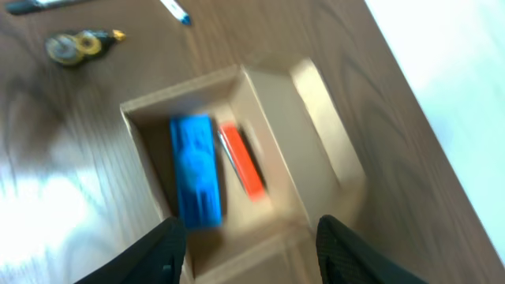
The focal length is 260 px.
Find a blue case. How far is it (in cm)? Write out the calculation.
Position in the image: (199, 200)
Endpoints: (189, 116), (202, 227)
Size in the image = √((202 − 189)² + (227 − 116)²) = 112 px
Real size ≈ 14.8 cm
Depth = focal length × real size / size in the image = 260 × 14.8 / 112 = 34.4 cm
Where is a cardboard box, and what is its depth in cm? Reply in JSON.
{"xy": [267, 95], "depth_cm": 30.6}
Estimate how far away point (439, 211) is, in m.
0.440
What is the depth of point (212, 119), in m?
0.372
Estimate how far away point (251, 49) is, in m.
0.404
